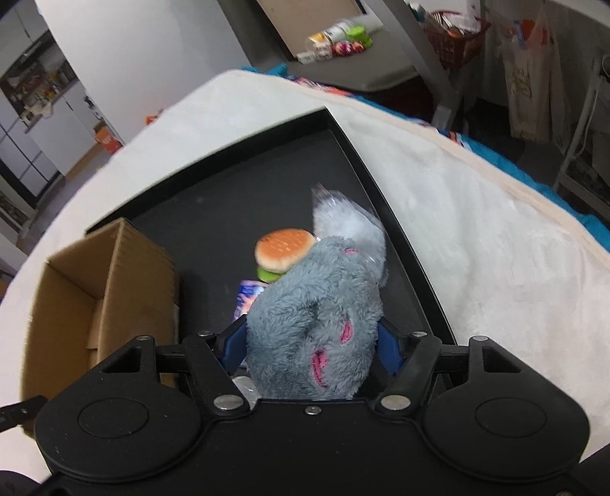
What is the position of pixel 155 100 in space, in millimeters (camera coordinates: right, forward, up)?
(-798, 1141, 765)

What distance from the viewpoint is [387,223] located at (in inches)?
8.75

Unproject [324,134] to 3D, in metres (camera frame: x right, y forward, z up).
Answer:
(0.014, 0.314, 0.137)

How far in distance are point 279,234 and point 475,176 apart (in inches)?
7.42

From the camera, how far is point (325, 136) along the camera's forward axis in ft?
1.022

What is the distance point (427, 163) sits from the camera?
252 mm

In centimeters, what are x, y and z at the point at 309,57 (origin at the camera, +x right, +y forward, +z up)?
(-0.6, 56.5, 46.0)

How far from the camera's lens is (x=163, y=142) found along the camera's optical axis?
459 mm

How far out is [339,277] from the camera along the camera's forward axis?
0.394 feet

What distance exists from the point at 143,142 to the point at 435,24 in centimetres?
61.7

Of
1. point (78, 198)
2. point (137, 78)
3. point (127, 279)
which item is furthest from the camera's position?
point (137, 78)

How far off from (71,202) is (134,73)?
3.080 ft

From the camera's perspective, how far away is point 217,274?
0.252 meters

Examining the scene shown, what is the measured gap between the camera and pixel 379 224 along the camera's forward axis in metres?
0.204

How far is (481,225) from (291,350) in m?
0.187

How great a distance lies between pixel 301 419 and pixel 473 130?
0.667m

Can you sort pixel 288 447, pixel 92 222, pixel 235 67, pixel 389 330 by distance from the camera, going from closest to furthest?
1. pixel 288 447
2. pixel 389 330
3. pixel 92 222
4. pixel 235 67

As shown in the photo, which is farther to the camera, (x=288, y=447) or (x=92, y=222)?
(x=92, y=222)

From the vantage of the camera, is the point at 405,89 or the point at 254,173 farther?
the point at 405,89

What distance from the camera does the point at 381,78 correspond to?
16.56 inches

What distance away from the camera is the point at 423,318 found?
0.190m

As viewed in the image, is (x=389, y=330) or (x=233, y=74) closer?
(x=389, y=330)

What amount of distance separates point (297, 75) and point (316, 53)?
0.314 ft
